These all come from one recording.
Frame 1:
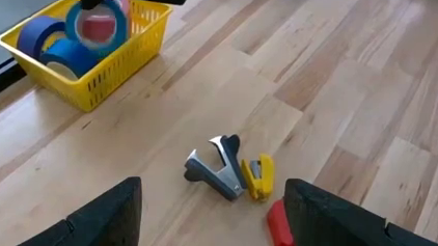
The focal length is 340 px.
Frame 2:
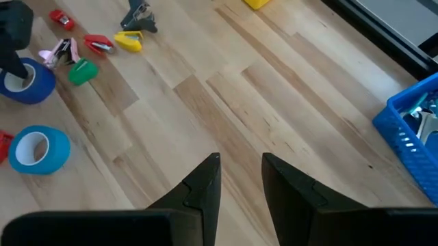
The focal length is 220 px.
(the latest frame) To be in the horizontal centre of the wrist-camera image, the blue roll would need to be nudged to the right.
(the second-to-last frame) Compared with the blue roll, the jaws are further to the right in the image.
